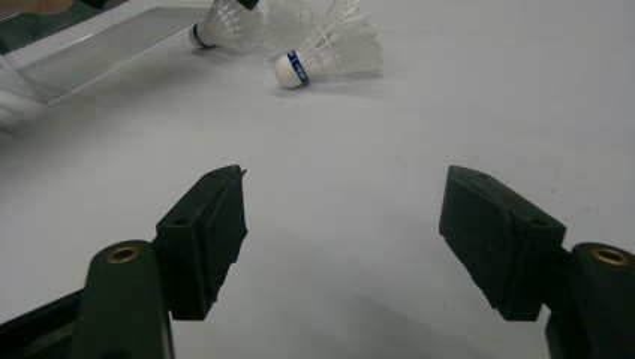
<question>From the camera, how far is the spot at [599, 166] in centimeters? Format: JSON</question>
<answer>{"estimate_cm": 15.8}</answer>
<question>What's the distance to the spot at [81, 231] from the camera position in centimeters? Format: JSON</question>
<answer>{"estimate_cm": 18.0}</answer>
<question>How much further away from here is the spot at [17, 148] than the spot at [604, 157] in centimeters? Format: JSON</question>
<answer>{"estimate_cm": 9.8}</answer>
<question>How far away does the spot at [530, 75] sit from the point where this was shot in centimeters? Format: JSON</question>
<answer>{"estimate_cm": 22.4}</answer>
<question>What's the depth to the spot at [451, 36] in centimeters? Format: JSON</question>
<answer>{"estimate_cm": 28.7}</answer>
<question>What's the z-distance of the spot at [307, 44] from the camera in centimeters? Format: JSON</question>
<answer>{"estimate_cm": 24.1}</answer>
